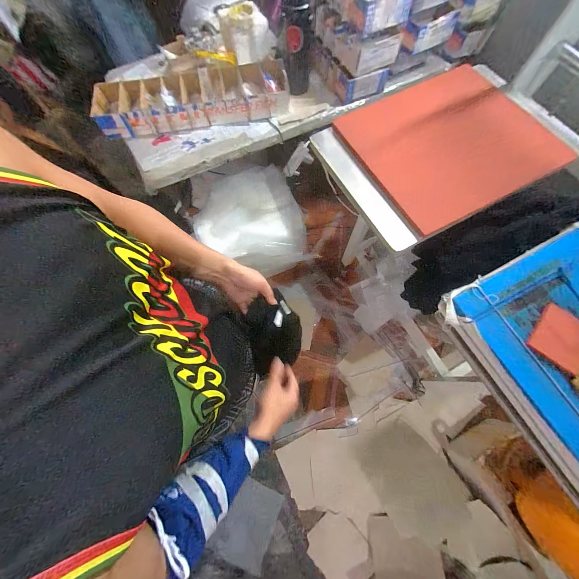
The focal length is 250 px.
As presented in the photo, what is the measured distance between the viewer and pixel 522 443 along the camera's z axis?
1.00 metres

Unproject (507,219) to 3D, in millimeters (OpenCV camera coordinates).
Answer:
(545, -176, 626)

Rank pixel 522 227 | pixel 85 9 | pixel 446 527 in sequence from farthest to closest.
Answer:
pixel 85 9 → pixel 446 527 → pixel 522 227

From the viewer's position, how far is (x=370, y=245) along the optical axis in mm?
1297

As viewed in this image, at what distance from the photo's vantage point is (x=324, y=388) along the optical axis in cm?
133.6

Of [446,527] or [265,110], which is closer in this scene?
[265,110]

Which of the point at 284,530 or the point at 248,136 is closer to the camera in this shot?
the point at 248,136

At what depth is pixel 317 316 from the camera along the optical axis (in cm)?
147.1

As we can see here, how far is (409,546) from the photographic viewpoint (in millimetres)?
1046

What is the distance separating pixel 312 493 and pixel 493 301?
1.29 metres

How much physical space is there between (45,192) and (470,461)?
1570mm

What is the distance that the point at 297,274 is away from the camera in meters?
1.57

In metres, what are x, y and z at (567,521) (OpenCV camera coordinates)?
(0.904, 0.755, 0.815)

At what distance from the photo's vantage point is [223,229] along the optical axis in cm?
127.5

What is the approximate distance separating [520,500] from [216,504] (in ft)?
3.94

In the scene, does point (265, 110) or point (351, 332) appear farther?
point (351, 332)

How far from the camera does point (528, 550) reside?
93.7 cm

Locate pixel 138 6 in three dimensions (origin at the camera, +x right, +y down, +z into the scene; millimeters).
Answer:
(-794, -1492, 1316)

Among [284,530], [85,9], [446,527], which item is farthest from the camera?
[85,9]

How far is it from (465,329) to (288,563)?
4.565 feet

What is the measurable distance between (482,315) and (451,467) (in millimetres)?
1089

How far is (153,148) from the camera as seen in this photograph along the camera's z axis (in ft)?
2.92

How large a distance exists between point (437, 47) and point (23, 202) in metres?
1.32
